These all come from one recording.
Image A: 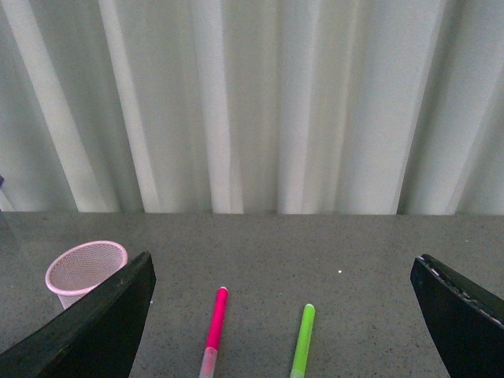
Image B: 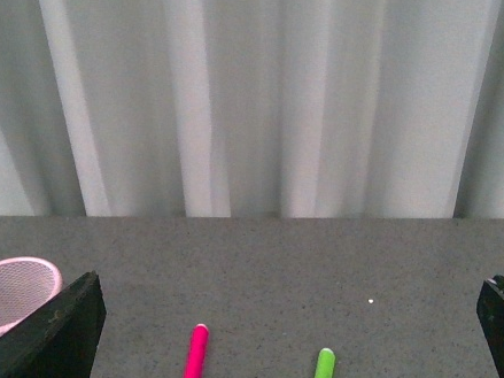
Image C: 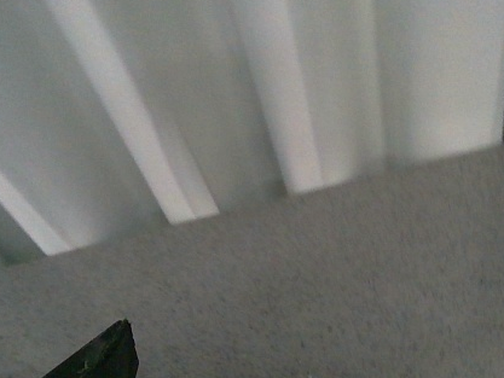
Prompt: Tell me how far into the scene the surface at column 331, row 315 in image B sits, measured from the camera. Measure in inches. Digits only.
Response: 19.2

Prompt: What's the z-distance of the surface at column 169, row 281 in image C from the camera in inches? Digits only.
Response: 18.8

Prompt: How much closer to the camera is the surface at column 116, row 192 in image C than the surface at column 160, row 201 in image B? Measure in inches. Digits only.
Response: 5.7

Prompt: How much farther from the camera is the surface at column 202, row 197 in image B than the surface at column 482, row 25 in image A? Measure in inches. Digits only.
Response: 7.1

